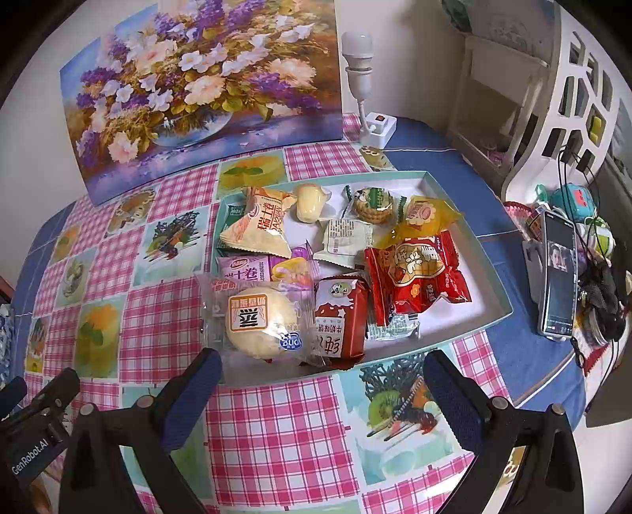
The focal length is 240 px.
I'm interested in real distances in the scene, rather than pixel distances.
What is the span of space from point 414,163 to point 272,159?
0.250 m

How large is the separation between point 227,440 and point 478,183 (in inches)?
20.40

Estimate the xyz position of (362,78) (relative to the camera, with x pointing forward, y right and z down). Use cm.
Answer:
(23.6, 5.6, -26.3)

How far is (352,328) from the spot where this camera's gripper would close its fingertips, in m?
0.057

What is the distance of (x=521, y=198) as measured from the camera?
0.327 metres

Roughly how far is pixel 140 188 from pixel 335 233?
1.433 ft

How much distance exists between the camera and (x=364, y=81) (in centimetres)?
24.0

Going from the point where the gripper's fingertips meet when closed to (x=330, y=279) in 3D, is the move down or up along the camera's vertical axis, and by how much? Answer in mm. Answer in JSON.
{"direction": "up", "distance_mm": 35}

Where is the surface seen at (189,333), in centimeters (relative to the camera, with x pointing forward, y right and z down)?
(22.5, -13.8, 5.9)

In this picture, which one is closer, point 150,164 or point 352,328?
point 352,328

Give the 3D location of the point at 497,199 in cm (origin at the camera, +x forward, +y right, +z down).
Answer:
(32.9, 31.6, -14.1)

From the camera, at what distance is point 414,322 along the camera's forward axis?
0.198 meters

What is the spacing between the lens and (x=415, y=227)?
22.8cm

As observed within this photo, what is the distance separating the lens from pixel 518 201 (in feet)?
1.074

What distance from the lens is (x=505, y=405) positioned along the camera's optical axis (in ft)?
0.181

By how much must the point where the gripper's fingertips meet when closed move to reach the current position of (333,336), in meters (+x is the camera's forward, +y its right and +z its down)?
(0.055, 0.010, 0.008)

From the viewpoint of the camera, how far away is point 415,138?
426mm

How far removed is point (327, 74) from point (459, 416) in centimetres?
48.1

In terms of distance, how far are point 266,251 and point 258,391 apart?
0.127 metres

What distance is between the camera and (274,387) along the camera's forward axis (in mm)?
199

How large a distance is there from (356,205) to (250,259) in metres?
0.146

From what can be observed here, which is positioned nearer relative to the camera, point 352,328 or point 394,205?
point 352,328

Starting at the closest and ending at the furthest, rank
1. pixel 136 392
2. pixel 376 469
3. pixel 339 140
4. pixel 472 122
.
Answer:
pixel 376 469
pixel 136 392
pixel 339 140
pixel 472 122

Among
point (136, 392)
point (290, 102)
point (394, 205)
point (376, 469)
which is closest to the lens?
point (376, 469)

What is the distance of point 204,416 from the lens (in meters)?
0.180

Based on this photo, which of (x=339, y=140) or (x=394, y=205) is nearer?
(x=394, y=205)

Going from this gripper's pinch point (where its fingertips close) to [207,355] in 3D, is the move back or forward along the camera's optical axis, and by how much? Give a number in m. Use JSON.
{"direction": "back", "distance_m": 0.038}
